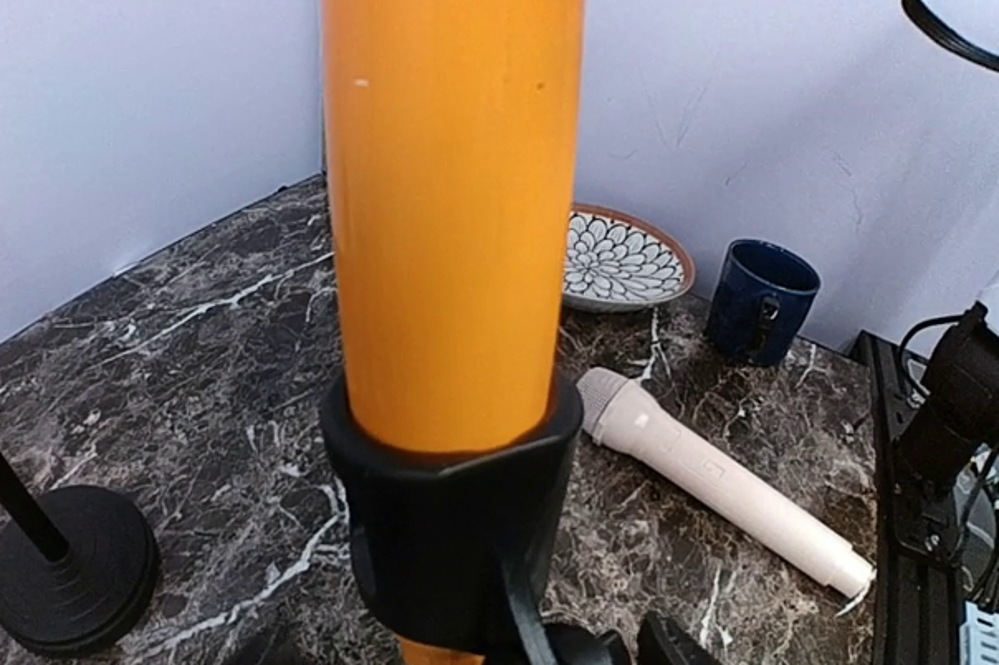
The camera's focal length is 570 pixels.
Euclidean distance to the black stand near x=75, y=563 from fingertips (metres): 0.265
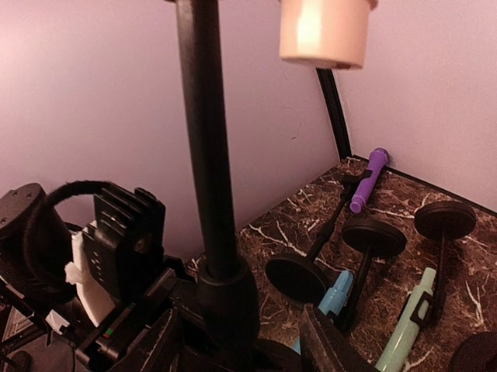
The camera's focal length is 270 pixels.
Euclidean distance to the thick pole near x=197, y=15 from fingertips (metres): 0.103
